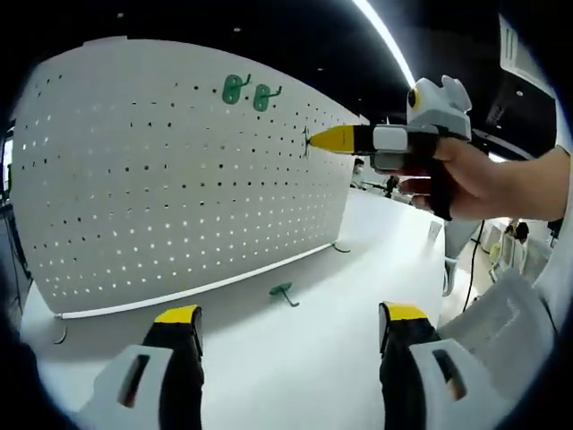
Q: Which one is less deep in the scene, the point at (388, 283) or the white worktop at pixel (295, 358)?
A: the white worktop at pixel (295, 358)
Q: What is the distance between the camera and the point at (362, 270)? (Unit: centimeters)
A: about 43.0 centimeters
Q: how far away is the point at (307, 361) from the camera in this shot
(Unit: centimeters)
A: about 19.2 centimeters
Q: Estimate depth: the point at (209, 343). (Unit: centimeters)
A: about 19.3 centimeters
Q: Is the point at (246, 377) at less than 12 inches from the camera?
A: yes
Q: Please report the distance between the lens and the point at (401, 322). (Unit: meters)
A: about 0.073 meters
